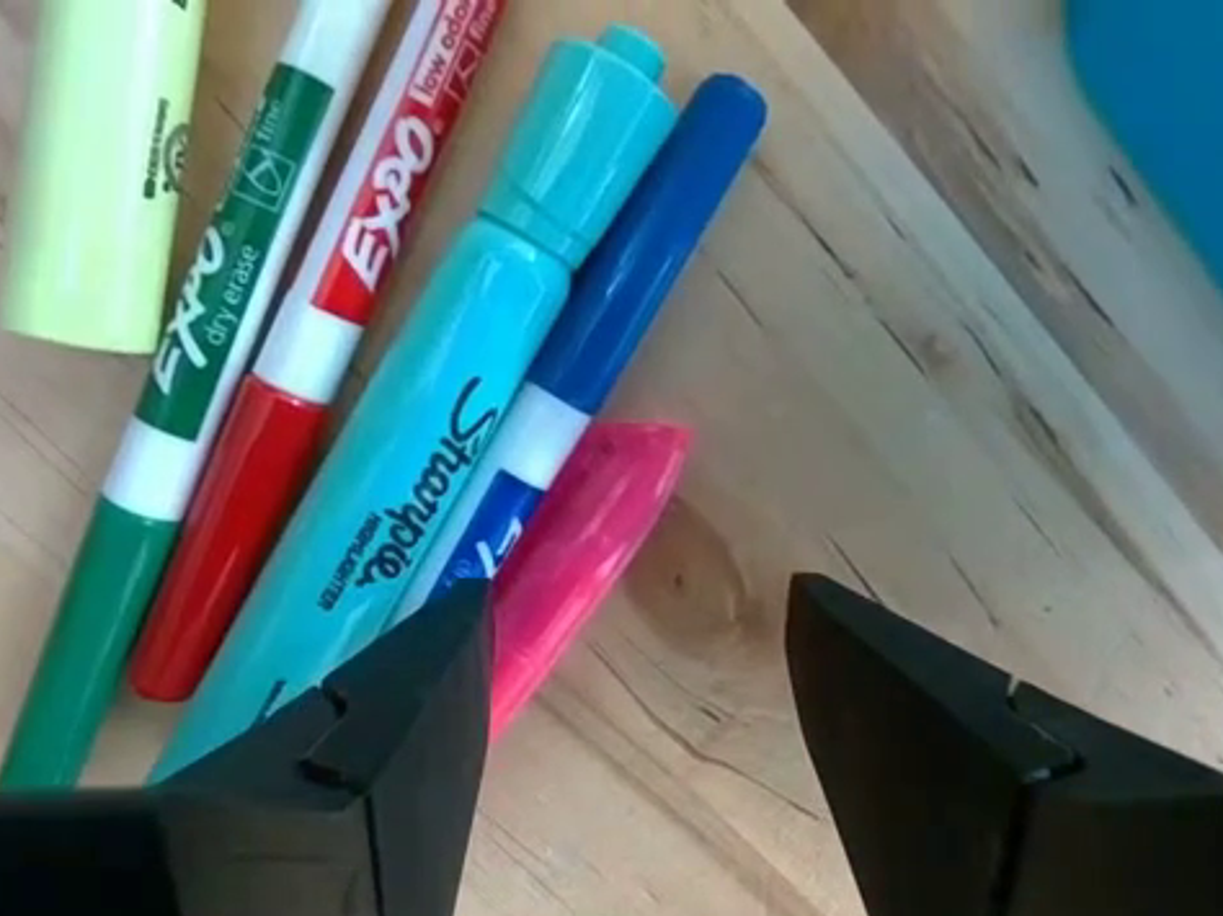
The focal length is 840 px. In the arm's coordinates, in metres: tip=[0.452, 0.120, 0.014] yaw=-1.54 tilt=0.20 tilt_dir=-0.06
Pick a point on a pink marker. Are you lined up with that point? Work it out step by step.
Pink marker: at (586, 568)
Going straight down, the gripper lands at: (631, 579)
Gap right in the picture ≈ -0.007 m
Gap up in the picture ≈ 0.004 m
Picture right, in the arm's axes = (cos(yaw), sin(yaw)) = (cos(-1.54), sin(-1.54)) = (0.031, -1.000)
Picture up, in the arm's axes = (-sin(yaw), cos(yaw)) = (1.000, 0.031)
Move = gap right × picture right + gap up × picture up = -0.007 × (0.031, -1.000) + 0.004 × (1.000, 0.031) = (0.004, 0.007) m
New position = tip + move = (0.452, 0.120) + (0.004, 0.007) = (0.456, 0.127) m
Distance to move = √(0.004² + 0.007²) = 0.008 m
Lined up (within 0.02 m)? 0.008 < 0.02, so yes
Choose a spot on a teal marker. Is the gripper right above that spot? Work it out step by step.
Teal marker: at (439, 465)
Going straight down, the gripper lands at: (631, 579)
Gap right in the picture ≈ -0.025 m
Gap up in the picture ≈ 0.020 m
Picture right, in the arm's axes = (cos(yaw), sin(yaw)) = (cos(-1.54), sin(-1.54)) = (0.031, -1.000)
Picture up, in the arm's axes = (-sin(yaw), cos(yaw)) = (1.000, 0.031)
Move = gap right × picture right + gap up × picture up = -0.025 × (0.031, -1.000) + 0.020 × (1.000, 0.031) = (0.019, 0.026) m
New position = tip + move = (0.452, 0.120) + (0.019, 0.026) = (0.471, 0.146) m
Distance to move = √(0.019² + 0.026²) = 0.032 m
Lined up (within 0.02 m)? 0.032 ≥ 0.02, so no
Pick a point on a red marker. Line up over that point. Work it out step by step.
Red marker: at (285, 439)
Going straight down, the gripper lands at: (631, 579)
Gap right in the picture ≈ -0.046 m
Gap up in the picture ≈ 0.022 m
Picture right, in the arm's axes = (cos(yaw), sin(yaw)) = (cos(-1.54), sin(-1.54)) = (0.031, -1.000)
Picture up, in the arm's axes = (-sin(yaw), cos(yaw)) = (1.000, 0.031)
Move = gap right × picture right + gap up × picture up = -0.046 × (0.031, -1.000) + 0.022 × (1.000, 0.031) = (0.021, 0.047) m
New position = tip + move = (0.452, 0.120) + (0.021, 0.047) = (0.473, 0.167) m
Distance to move = √(0.021² + 0.047²) = 0.051 m
Lined up before the move (within 0.02 m)? 0.051 ≥ 0.02, so no
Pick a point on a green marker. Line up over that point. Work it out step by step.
Green marker: at (156, 478)
Going straight down, the gripper lands at: (631, 579)
Gap right in the picture ≈ -0.064 m
Gap up in the picture ≈ 0.017 m
Picture right, in the arm's axes = (cos(yaw), sin(yaw)) = (cos(-1.54), sin(-1.54)) = (0.031, -1.000)
Picture up, in the arm's axes = (-sin(yaw), cos(yaw)) = (1.000, 0.031)
Move = gap right × picture right + gap up × picture up = -0.064 × (0.031, -1.000) + 0.017 × (1.000, 0.031) = (0.015, 0.065) m
New position = tip + move = (0.452, 0.120) + (0.015, 0.065) = (0.467, 0.185) m
Distance to move = √(0.015² + 0.065²) = 0.067 m
Lined up before the move (within 0.02 m)? 0.067 ≥ 0.02, so no
